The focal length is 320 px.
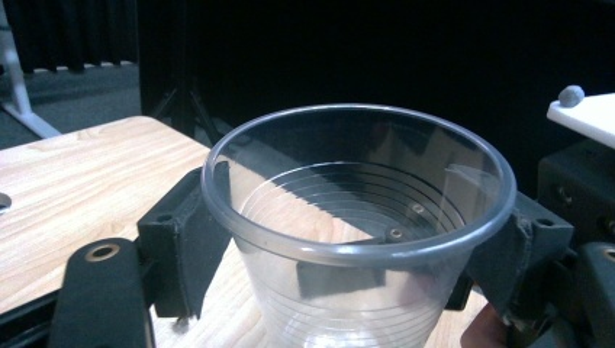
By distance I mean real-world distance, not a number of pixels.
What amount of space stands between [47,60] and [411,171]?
2.348m

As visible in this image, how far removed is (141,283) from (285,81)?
1.125m

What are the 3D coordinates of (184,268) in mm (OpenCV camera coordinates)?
(-29, 22, 74)

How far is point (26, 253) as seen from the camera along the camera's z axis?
271 millimetres

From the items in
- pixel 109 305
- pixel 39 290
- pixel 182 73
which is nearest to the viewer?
pixel 109 305

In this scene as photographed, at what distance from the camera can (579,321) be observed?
68 mm

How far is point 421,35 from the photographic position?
0.828m

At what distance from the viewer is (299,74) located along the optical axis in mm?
1082

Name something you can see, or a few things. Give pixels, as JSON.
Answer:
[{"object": "clear plastic cup", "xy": [358, 218]}]

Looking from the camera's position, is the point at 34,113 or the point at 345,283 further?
the point at 34,113

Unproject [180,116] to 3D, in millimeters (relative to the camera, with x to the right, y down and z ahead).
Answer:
(-568, -259, 1406)

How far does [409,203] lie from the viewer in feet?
0.411

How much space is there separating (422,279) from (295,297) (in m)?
0.028

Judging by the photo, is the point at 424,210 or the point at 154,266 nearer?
the point at 154,266

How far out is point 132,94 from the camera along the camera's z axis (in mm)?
1890

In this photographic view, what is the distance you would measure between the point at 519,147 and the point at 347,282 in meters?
0.891

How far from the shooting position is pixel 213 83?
1343 millimetres

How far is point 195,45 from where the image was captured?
4.189 ft
